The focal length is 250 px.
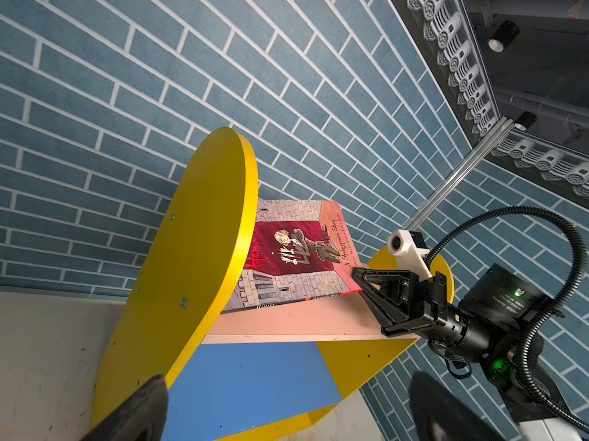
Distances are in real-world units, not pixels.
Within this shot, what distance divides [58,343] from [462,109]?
3.730 ft

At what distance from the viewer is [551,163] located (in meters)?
0.748

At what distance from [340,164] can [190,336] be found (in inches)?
22.85

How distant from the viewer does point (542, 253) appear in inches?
27.67

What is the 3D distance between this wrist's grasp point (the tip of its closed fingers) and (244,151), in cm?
17.0

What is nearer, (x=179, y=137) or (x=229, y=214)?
(x=229, y=214)

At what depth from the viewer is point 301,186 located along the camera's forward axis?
67.7cm

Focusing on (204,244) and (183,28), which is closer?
(204,244)

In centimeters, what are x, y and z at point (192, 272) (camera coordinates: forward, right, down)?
(22.7, -9.6, 4.7)

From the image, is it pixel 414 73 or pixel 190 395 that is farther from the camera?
pixel 414 73

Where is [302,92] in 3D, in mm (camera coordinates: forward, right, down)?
(542, 15, -248)

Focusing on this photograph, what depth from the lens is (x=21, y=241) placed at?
0.474m

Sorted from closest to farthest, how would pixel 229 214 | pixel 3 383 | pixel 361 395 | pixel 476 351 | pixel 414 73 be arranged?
pixel 229 214
pixel 476 351
pixel 3 383
pixel 414 73
pixel 361 395

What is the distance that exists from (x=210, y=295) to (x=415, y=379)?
0.504 feet

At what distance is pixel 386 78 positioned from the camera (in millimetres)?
606

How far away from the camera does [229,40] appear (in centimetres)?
44.3

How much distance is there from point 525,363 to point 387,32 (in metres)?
0.581

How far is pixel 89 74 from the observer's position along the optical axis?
1.276 ft

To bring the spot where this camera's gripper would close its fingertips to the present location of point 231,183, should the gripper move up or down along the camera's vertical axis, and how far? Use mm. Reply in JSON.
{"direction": "up", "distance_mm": 87}

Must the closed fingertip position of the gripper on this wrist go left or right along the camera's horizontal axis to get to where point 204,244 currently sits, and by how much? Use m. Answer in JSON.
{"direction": "left", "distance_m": 0.081}

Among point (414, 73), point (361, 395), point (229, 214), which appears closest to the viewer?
point (229, 214)

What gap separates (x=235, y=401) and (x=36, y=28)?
2.023 ft

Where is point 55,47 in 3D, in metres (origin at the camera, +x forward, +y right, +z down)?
(0.361, -0.338, -0.228)

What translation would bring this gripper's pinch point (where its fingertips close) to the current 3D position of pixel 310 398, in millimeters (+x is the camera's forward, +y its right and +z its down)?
(460, 41, 329)

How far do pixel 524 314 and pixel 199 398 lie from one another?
1.590 ft

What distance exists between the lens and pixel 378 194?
2.699 feet

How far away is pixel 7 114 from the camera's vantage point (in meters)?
0.373
